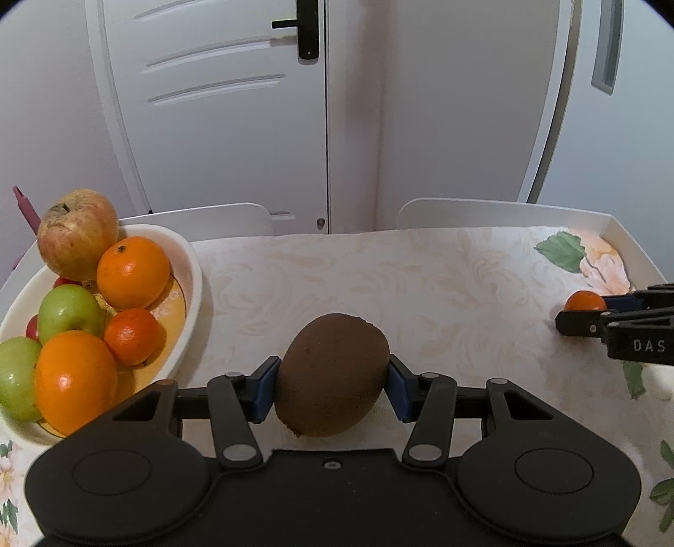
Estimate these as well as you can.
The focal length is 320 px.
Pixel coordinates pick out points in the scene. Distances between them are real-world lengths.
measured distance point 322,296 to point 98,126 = 45 inches.
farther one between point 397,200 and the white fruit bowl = Point 397,200.
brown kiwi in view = 1.
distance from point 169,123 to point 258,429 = 44 inches.
